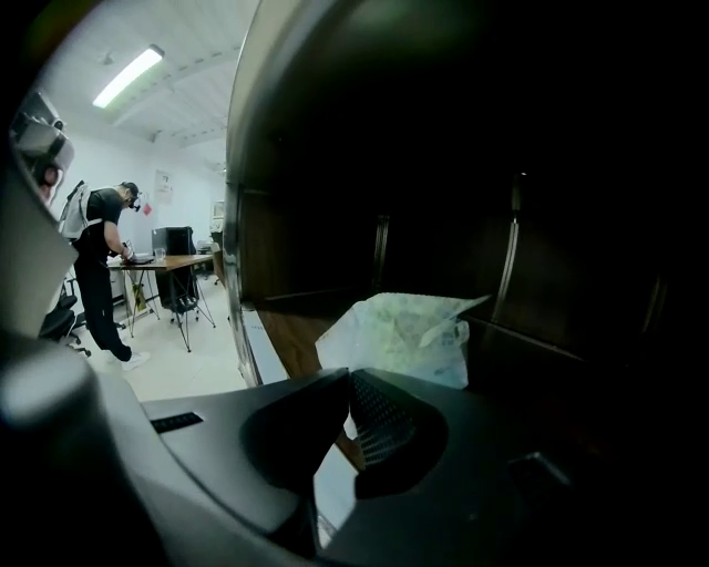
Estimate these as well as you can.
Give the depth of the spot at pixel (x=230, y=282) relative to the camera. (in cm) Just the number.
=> 28.4
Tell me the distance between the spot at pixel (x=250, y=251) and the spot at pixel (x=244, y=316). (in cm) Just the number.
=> 12.6
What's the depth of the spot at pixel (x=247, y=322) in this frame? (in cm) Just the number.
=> 23.5
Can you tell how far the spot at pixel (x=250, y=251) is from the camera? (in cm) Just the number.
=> 29.3
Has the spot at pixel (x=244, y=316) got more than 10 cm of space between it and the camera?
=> yes
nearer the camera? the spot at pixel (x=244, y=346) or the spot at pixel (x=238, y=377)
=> spot at pixel (x=244, y=346)
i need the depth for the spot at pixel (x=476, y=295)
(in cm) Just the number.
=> 30.4
